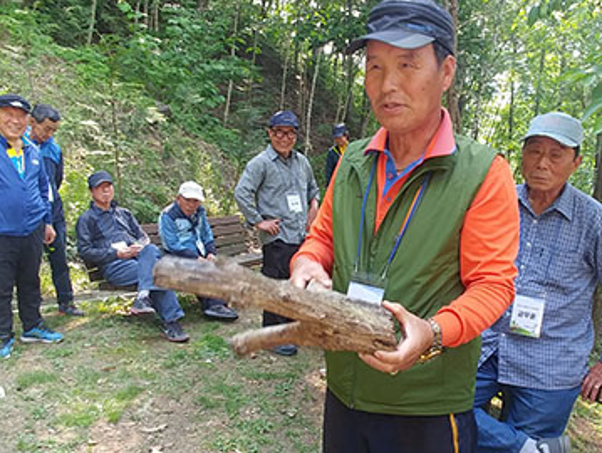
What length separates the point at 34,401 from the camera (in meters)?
4.77

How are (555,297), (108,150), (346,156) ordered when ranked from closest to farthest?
(346,156)
(555,297)
(108,150)

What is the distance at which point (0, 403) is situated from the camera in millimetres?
4726

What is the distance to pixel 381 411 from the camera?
1724 mm

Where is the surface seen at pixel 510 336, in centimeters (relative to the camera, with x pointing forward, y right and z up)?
(269, 106, -55)

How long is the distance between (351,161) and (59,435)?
3.37 metres

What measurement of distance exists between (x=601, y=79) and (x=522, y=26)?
7.77 meters

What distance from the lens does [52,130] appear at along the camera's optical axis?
6.68 m

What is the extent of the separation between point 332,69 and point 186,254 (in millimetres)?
11392

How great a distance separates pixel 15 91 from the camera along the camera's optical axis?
9979mm

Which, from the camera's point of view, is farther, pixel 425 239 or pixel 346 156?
pixel 346 156

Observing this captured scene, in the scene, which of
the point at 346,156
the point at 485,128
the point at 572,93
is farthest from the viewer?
the point at 485,128

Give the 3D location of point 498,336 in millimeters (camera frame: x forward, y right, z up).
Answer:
(2721, 1005, -556)

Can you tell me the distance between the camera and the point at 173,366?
544 centimetres

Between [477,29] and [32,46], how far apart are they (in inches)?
309

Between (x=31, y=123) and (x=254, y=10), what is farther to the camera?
(x=254, y=10)

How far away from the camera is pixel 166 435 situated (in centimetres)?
429

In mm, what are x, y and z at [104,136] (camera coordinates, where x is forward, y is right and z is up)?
(10079, -2990, 1380)

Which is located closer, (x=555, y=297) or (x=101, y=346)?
(x=555, y=297)

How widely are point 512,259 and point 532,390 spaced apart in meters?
1.25

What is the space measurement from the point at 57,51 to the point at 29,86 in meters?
1.39

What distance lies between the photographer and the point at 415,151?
182 centimetres

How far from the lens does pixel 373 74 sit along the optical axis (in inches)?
69.9
